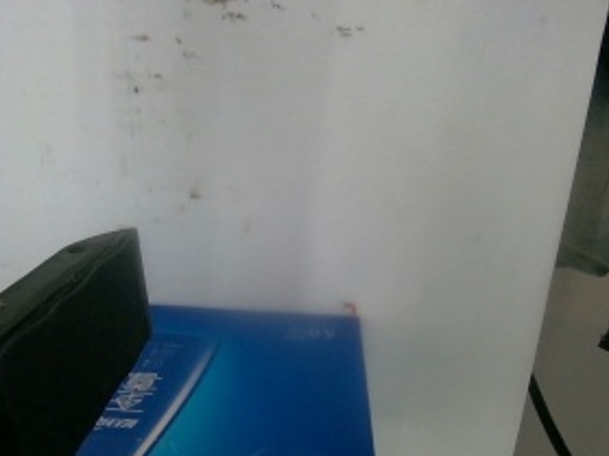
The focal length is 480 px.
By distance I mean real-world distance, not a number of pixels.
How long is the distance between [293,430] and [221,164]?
0.175 m

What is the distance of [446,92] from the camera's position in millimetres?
300

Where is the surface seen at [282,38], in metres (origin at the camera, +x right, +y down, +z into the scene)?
(-0.013, -0.118, 0.296)

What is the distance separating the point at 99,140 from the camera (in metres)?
0.321

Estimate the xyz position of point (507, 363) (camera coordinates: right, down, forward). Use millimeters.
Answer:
(157, 104, 355)

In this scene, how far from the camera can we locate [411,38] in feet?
0.957

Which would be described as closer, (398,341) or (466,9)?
(466,9)

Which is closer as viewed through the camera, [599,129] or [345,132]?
[345,132]

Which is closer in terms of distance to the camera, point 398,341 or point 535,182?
point 535,182

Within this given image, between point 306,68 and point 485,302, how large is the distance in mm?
208

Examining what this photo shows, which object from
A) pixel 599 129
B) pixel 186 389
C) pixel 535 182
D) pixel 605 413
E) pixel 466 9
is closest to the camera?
pixel 186 389

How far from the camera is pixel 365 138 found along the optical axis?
31.1 centimetres

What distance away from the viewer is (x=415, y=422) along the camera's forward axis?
0.374 meters

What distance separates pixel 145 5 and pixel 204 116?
0.074 meters

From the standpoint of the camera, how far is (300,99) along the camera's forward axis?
306 millimetres

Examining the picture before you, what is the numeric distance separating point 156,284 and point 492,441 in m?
0.295

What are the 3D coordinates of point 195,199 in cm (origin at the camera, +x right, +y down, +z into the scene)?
(-7.4, -1.9, 32.9)

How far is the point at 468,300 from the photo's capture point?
341mm

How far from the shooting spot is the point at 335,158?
316 millimetres

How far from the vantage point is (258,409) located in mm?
244

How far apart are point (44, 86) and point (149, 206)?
0.099m

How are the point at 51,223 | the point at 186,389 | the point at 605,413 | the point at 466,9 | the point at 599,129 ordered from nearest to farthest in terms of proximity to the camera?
the point at 186,389 → the point at 466,9 → the point at 51,223 → the point at 599,129 → the point at 605,413

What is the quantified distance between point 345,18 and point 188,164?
0.138 m
